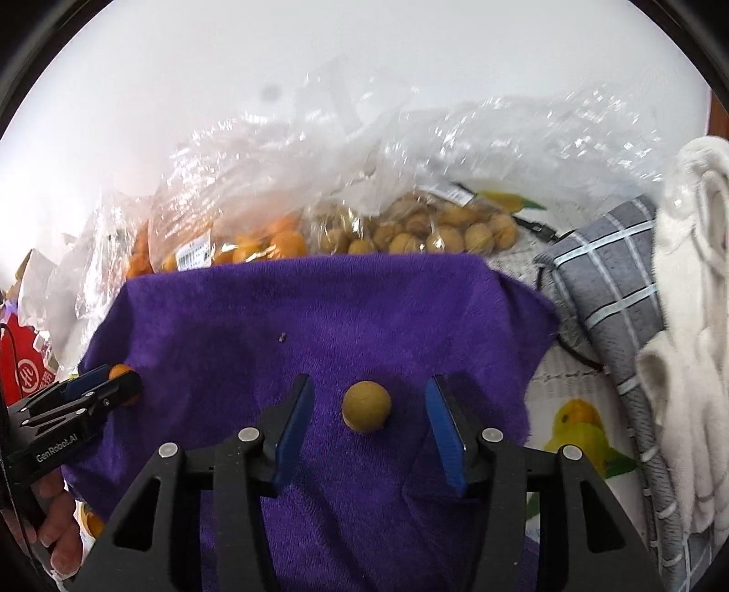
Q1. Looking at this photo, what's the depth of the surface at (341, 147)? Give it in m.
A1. Depth: 0.175 meters.

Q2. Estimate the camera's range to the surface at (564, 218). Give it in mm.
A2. Close to 190 millimeters.

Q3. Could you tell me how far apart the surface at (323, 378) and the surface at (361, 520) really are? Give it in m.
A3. It comes to 0.083 meters.

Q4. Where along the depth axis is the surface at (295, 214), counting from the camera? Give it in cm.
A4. Looks like 21.5 centimeters.

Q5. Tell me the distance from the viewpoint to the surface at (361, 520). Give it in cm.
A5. 10.8 centimeters, roughly.

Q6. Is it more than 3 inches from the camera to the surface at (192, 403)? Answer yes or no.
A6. Yes.

